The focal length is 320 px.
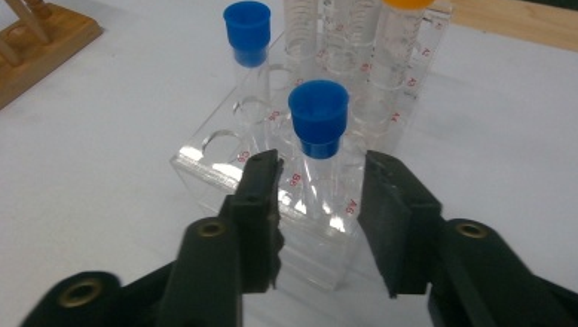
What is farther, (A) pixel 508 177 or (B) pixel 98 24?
(B) pixel 98 24

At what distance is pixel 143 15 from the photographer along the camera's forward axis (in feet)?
1.05

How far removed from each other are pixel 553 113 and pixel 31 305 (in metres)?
0.35

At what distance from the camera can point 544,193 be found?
0.19 metres

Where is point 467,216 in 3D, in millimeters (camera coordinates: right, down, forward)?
(106, 31, 191)

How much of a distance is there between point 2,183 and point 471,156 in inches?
12.54

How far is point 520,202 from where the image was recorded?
19.3cm

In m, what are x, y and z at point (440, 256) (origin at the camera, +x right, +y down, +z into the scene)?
(0.033, 0.020, 0.069)

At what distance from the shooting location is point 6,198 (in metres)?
0.21

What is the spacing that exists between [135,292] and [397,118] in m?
0.12

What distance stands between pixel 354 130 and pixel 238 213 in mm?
83

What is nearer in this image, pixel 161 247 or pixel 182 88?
pixel 161 247

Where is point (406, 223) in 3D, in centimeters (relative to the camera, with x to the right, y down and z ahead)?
(2.7, 1.4, 7.3)

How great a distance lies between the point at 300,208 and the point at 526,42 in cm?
27.3

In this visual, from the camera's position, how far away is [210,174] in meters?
0.13

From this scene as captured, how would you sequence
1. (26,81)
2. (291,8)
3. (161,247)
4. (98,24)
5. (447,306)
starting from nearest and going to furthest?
(447,306), (291,8), (161,247), (26,81), (98,24)

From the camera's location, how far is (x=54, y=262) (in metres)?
0.19

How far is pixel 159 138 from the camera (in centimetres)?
23.4

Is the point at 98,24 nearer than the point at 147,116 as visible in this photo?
No

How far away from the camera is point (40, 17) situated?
11.65 inches

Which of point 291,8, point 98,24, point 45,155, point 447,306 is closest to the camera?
point 447,306

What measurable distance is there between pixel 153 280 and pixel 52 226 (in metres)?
0.18

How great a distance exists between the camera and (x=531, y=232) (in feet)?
0.60
